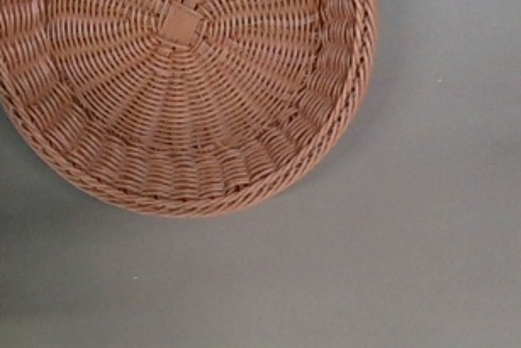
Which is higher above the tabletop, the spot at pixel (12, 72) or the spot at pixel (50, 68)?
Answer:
It's the spot at pixel (12, 72).
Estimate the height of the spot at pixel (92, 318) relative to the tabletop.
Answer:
It's 0.0 cm up.
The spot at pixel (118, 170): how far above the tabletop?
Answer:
It's 3.3 cm up.
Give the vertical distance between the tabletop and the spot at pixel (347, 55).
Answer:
It's 4.6 cm up.
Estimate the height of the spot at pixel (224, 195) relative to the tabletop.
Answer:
It's 4.9 cm up.
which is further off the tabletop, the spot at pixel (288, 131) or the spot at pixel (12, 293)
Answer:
The spot at pixel (288, 131) is higher.
